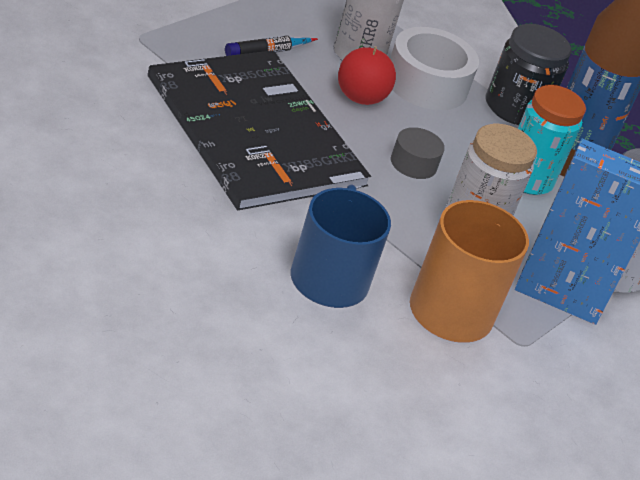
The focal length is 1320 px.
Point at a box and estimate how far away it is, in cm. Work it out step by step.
Pixel: (586, 234)
Opposite edges: (548, 213), (633, 251)
Size in the image = √((633 - 548)² + (251 - 213)²) = 93 px
Actual size ≈ 9.0 cm
Distance = focal length × actual size / size in the image = 1320 × 9.0 / 93 = 127.7 cm
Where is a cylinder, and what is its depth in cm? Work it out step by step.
Pixel: (417, 153)
Opposite edges: (394, 145), (440, 160)
Size in the image = √((440 - 394)² + (160 - 145)²) = 48 px
Actual size ≈ 5.4 cm
Distance = focal length × actual size / size in the image = 1320 × 5.4 / 48 = 148.5 cm
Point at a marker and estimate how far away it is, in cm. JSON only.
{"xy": [266, 45], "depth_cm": 156.8}
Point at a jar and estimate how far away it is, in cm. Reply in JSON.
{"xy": [551, 133], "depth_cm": 142.9}
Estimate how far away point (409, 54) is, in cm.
156.2
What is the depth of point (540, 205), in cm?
148.2
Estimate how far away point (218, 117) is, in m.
1.443
